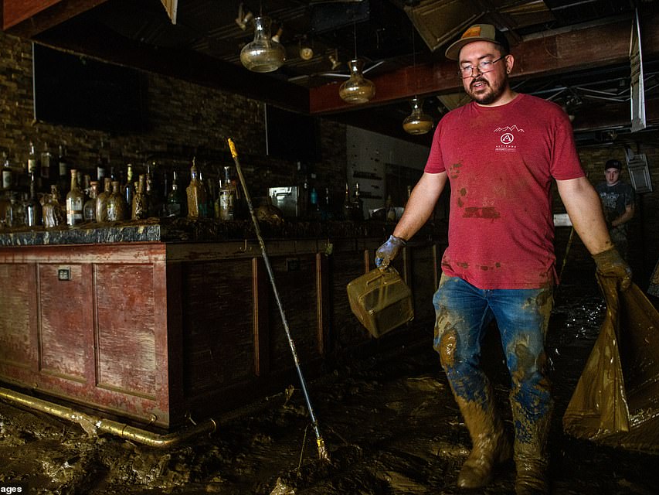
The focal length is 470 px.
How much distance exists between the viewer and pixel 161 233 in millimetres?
2379

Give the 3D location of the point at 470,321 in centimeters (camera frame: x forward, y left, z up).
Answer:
(197, -58, -31)

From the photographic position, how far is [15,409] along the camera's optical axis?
10.1 ft

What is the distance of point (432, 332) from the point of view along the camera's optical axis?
4.76m

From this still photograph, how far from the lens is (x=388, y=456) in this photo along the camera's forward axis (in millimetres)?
2276

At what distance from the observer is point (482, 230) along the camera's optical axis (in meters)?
1.91

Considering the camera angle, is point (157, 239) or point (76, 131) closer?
point (157, 239)

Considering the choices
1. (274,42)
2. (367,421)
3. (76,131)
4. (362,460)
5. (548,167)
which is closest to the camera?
(548,167)

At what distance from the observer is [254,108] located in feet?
24.3

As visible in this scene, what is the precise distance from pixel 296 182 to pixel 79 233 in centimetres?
547

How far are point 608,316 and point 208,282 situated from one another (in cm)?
199

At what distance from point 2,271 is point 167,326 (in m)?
1.91

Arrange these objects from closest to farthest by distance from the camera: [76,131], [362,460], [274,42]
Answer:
[362,460] → [274,42] → [76,131]

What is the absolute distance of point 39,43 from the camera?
485 centimetres

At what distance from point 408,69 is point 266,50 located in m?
3.35

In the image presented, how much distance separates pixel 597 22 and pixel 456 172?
452 centimetres

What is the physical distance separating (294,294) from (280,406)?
73cm

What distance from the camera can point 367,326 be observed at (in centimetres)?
224

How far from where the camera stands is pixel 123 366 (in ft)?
8.74

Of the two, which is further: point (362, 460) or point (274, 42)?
point (274, 42)

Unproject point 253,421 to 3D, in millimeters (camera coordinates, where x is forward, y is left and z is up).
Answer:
(2755, 444, -1015)

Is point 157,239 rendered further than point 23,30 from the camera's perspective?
No

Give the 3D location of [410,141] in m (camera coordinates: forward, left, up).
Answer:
(10.82, -1.85, 2.41)
